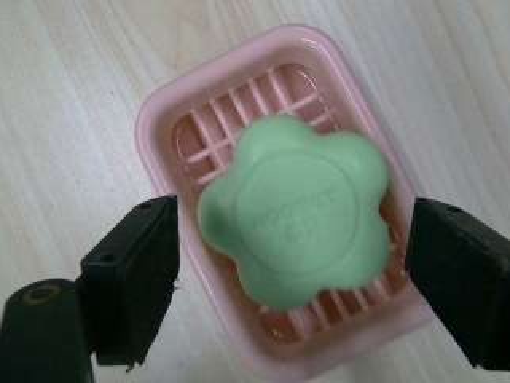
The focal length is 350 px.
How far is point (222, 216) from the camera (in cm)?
11.1
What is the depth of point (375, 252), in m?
0.108
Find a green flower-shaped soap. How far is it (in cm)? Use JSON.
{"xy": [294, 221], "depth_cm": 10.6}
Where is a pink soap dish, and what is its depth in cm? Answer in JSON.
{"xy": [161, 120], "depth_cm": 12.9}
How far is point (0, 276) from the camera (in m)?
0.167
